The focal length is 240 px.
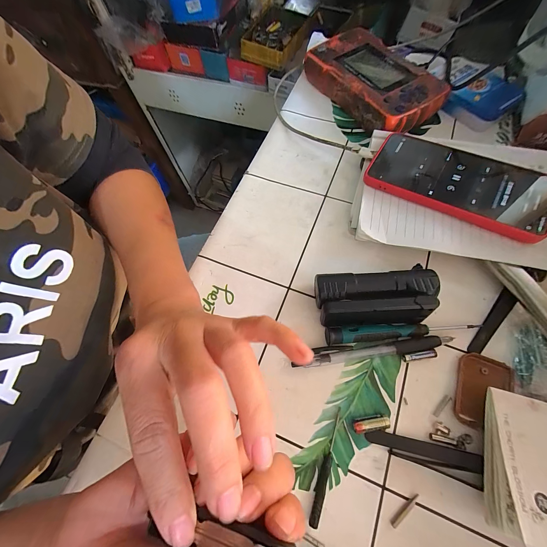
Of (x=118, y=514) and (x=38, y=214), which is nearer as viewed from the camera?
(x=118, y=514)

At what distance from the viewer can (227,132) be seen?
3.117 feet

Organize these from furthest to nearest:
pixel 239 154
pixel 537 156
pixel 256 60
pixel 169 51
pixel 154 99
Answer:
pixel 239 154 > pixel 154 99 > pixel 169 51 > pixel 256 60 > pixel 537 156

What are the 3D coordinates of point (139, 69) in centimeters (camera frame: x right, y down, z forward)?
(-34.4, -52.3, 62.7)

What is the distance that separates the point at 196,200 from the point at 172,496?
1.15m

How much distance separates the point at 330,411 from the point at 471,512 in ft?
0.37

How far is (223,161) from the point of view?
105.0 cm

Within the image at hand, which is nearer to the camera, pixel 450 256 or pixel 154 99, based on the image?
pixel 450 256

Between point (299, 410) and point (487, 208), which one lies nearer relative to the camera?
point (299, 410)

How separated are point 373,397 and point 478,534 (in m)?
0.10

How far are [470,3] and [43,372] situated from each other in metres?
0.88

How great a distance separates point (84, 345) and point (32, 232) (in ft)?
0.30

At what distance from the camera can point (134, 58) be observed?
609 millimetres

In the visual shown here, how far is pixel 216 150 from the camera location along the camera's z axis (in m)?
1.04

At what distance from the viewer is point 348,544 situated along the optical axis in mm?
171

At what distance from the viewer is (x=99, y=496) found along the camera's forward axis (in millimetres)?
123

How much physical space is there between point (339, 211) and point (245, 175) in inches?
4.87

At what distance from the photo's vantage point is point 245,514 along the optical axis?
0.335 ft

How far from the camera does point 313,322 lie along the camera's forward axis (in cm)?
22.9

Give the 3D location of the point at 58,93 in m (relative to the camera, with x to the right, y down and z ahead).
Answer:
(-0.166, -0.139, 0.189)

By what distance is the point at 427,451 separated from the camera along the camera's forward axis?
0.610 feet

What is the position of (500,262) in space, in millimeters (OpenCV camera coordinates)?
(200, -10, 216)

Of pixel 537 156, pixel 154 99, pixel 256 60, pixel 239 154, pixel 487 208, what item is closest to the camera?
pixel 487 208
